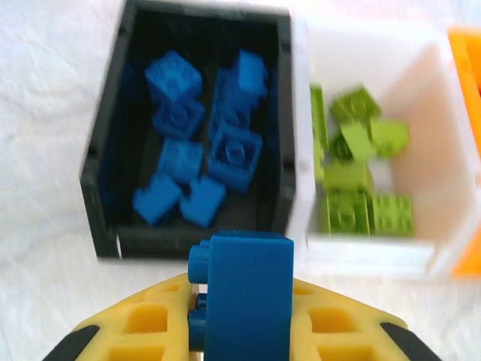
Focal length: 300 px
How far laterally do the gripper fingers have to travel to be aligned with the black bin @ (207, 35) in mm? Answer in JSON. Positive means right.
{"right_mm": -22}

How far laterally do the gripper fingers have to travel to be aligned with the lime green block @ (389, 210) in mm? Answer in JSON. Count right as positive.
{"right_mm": 119}

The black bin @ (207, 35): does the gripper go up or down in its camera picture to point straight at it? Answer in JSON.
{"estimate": "up"}

